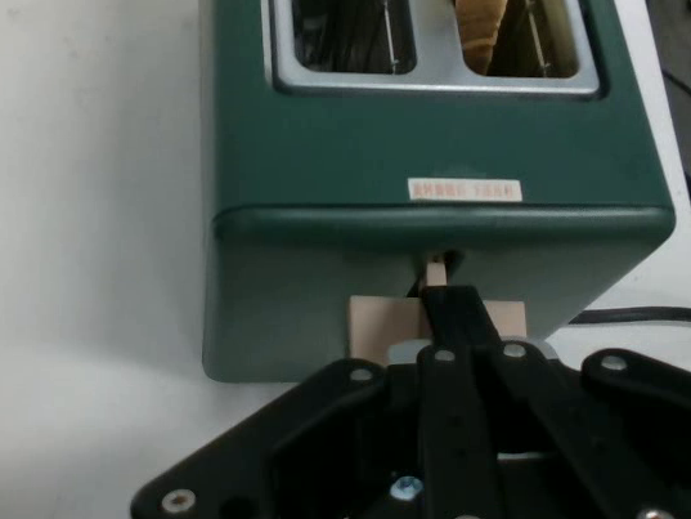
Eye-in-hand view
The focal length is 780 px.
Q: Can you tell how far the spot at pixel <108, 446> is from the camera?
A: Around 32.9cm
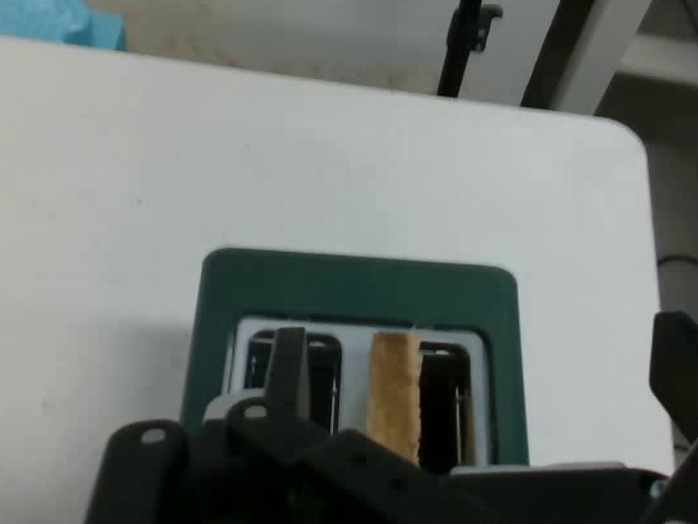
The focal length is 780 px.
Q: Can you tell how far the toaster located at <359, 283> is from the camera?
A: Around 30.7cm
